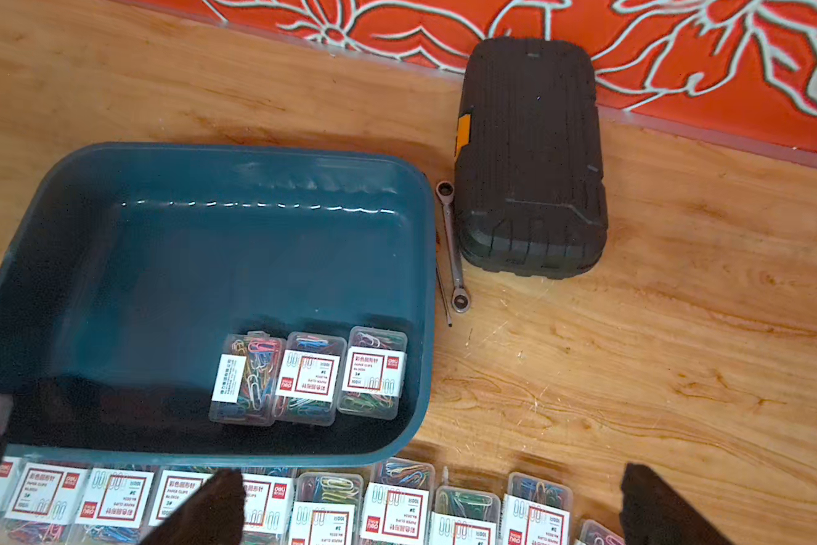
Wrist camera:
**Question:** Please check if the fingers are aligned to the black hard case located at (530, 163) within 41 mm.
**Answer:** No

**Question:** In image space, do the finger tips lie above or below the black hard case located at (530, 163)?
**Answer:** Below

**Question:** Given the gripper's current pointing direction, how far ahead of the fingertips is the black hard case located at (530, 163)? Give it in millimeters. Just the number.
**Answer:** 334

